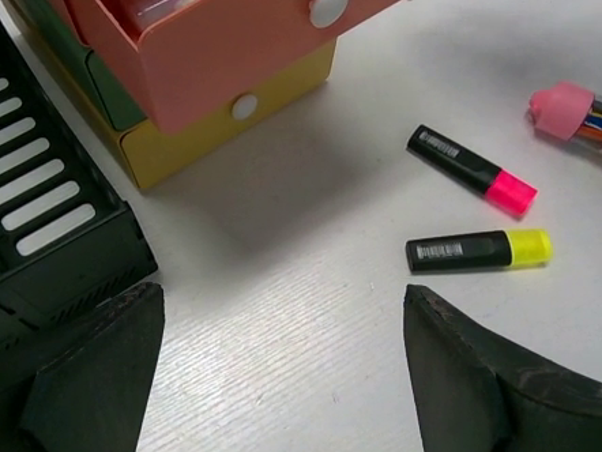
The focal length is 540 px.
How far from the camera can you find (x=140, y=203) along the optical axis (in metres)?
0.40

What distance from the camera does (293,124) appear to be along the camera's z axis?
17.23 inches

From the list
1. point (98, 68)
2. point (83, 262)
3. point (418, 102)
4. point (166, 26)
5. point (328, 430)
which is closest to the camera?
point (166, 26)

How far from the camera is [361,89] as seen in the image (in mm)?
459

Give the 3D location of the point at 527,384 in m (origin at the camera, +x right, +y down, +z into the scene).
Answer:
(0.033, 0.023, 0.077)

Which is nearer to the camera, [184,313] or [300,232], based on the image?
[184,313]

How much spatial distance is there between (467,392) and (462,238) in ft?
1.02

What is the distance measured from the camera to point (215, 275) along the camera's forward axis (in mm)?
377

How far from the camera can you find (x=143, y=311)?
13.2cm

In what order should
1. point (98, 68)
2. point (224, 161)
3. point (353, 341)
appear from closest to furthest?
point (98, 68) → point (353, 341) → point (224, 161)

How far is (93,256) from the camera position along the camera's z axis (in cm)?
30.9

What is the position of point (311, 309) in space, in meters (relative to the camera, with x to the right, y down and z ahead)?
(0.007, 0.058, 0.371)

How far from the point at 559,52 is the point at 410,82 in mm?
151

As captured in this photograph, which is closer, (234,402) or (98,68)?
(98,68)

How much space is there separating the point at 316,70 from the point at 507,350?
0.37 metres

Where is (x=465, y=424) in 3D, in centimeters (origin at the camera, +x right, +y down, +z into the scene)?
(2.8, 3.4, 9.2)

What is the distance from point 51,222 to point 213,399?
17.3 cm

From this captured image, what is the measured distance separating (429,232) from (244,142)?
160 millimetres

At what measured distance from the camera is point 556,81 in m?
0.48

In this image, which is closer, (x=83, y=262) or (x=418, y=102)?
(x=83, y=262)

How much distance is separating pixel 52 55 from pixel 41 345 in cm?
32.2

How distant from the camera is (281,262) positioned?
385 millimetres

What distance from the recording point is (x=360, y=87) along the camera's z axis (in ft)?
1.51
